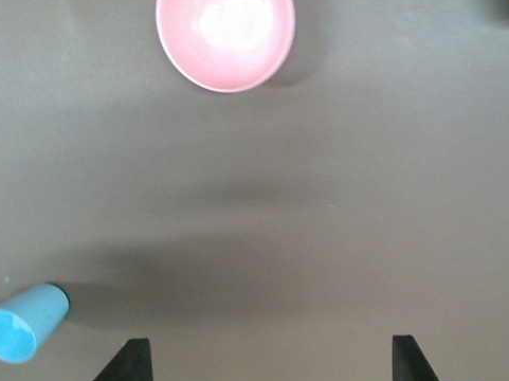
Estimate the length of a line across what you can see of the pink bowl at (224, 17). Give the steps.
Real span ≈ 13.5 cm
Opposite edges: (156, 16), (294, 16)
Span in the image = 294 - 156 = 138 px
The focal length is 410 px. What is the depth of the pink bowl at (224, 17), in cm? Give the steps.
Depth = focal length × real span / span in the image = 410 × 13.5 / 138 = 40.1 cm
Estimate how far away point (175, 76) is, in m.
0.47
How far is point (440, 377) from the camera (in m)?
0.56
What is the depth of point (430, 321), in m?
0.53
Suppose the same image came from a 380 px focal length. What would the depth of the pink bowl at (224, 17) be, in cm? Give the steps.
Depth = focal length × real span / span in the image = 380 × 13.5 / 138 = 37.2 cm
